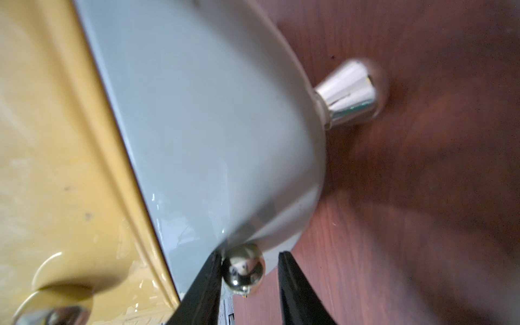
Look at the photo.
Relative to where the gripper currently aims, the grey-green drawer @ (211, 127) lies 1 cm to the left and 7 cm up.
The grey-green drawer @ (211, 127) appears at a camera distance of 6 cm.
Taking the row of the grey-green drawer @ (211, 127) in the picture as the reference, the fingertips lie below it.
